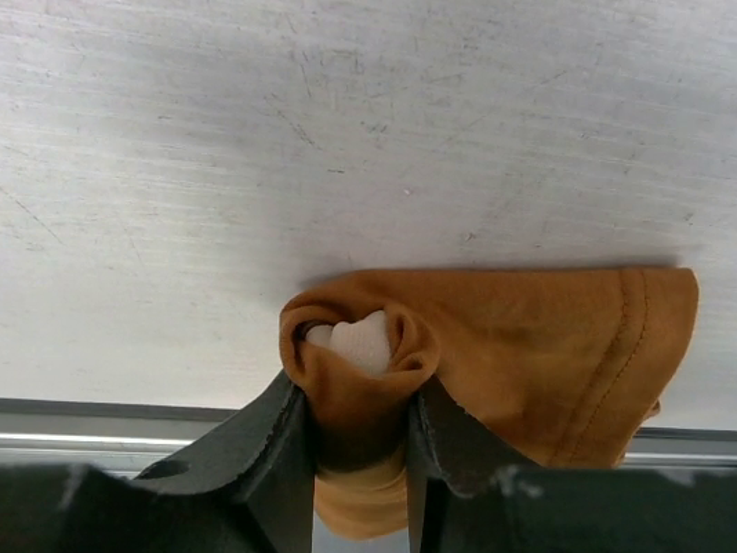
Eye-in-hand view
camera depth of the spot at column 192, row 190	112 mm
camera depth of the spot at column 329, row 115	98 mm
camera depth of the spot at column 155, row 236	123 mm
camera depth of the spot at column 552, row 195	114 mm
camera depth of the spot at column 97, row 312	146 mm
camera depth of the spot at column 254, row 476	70 mm
